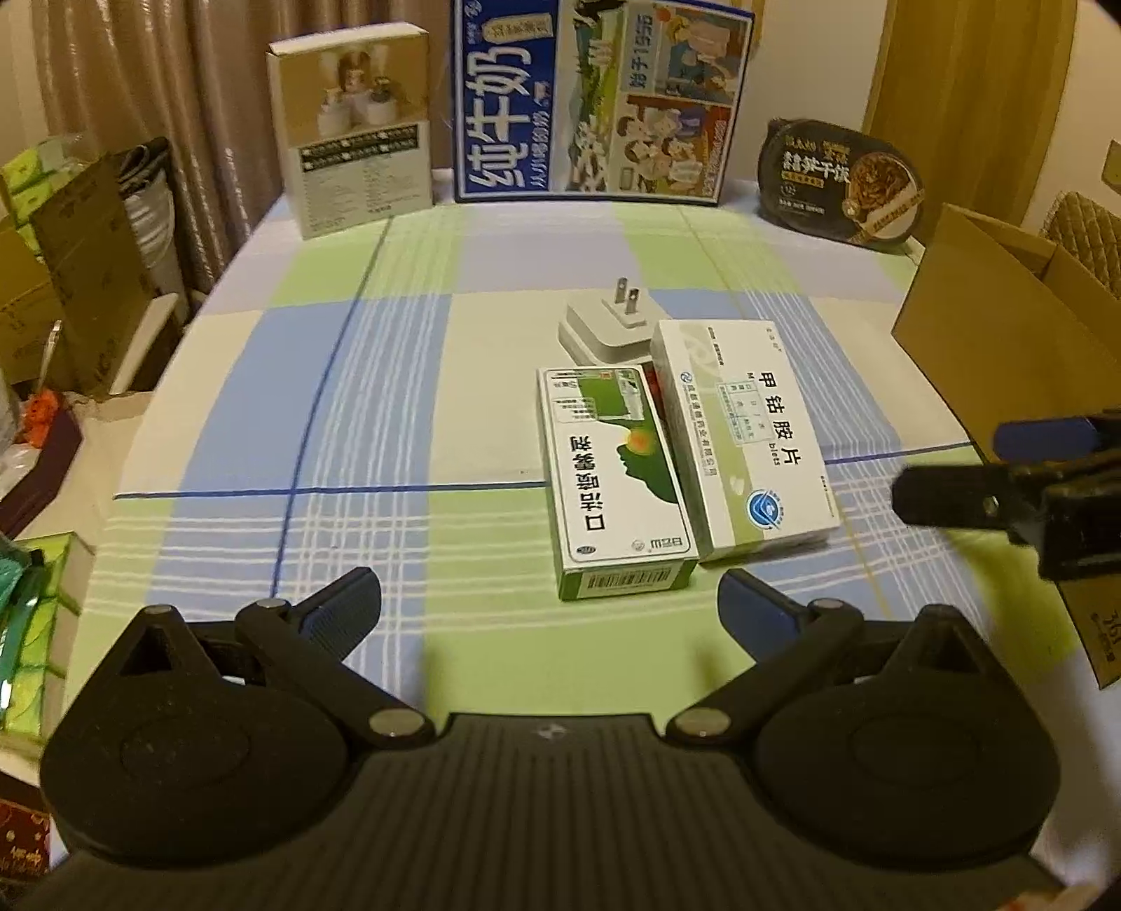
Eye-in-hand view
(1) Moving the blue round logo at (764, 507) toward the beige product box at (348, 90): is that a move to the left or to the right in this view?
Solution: Left.
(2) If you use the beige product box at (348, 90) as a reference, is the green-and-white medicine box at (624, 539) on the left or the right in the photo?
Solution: Right.
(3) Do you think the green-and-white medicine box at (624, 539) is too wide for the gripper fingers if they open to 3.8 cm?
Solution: Yep.
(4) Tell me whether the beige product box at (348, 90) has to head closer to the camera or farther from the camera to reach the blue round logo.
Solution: Closer.
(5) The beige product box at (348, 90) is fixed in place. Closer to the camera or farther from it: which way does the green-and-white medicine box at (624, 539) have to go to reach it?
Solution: Farther.
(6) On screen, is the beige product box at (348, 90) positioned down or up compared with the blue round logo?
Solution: Up.
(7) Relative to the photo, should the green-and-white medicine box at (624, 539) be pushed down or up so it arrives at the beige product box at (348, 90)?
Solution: Up.
